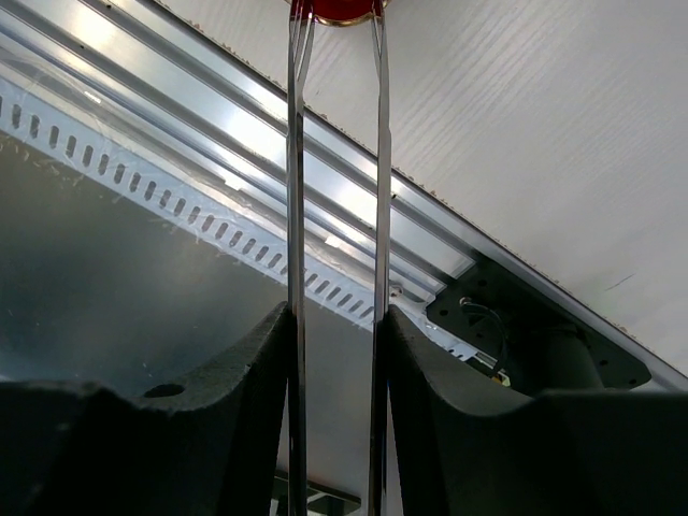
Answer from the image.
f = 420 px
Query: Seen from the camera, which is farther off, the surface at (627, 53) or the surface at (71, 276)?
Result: surface at (71, 276)
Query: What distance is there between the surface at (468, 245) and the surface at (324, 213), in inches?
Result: 4.1
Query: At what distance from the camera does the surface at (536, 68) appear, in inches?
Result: 8.5
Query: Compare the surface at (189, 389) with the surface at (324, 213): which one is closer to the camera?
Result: surface at (189, 389)
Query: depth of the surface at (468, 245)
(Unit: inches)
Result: 11.7
